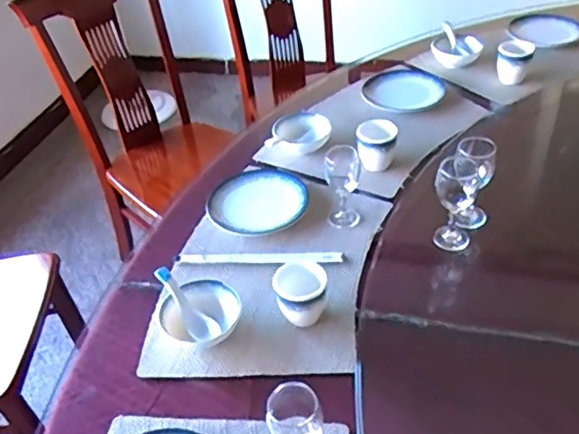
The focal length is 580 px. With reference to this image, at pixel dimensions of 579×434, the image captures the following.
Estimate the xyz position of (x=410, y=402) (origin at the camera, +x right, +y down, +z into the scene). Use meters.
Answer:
(0.166, 0.255, 0.803)

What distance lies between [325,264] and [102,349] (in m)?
0.351

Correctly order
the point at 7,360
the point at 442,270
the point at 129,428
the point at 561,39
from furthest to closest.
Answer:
the point at 7,360 > the point at 561,39 > the point at 442,270 > the point at 129,428

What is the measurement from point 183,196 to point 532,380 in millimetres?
657

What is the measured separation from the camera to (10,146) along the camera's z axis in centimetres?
262.4

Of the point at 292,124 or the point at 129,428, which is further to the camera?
the point at 292,124

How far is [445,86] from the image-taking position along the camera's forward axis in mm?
1308

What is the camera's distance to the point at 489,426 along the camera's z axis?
81.1 centimetres

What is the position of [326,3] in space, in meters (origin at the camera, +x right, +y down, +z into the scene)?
(0.134, -0.775, 2.135)

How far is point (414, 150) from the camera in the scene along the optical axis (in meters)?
1.142

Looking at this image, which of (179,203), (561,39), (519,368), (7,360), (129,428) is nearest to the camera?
(129,428)

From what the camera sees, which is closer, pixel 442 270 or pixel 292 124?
pixel 442 270

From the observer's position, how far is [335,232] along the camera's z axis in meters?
0.981

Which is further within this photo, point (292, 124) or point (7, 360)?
point (7, 360)

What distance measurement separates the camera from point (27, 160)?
266.8cm

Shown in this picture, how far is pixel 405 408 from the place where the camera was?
2.609ft

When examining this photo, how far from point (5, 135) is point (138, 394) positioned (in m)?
2.264

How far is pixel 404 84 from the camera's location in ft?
4.313

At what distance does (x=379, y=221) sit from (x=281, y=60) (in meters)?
1.344

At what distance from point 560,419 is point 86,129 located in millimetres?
1530

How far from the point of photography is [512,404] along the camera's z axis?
0.822m

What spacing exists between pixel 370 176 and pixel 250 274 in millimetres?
329

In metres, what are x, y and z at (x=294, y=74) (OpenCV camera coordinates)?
(0.020, -0.546, 2.240)
